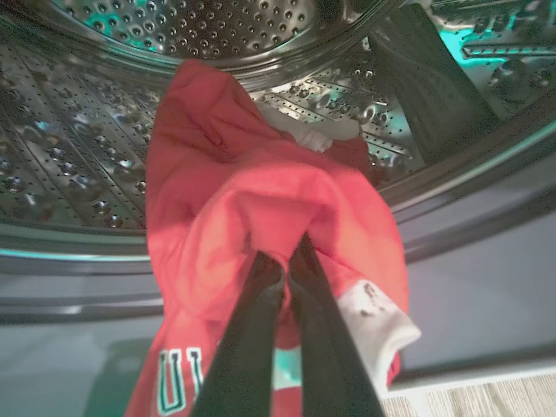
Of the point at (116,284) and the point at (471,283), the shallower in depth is the point at (471,283).
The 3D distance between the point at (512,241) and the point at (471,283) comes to 2.6 cm.
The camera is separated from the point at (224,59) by 36.9 cm.
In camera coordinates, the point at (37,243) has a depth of 15.3 cm.
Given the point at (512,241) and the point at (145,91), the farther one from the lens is the point at (145,91).
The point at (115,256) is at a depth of 17.1 cm.
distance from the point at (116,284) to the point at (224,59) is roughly 31.4 cm
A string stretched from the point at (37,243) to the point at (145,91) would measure 25.4 cm.
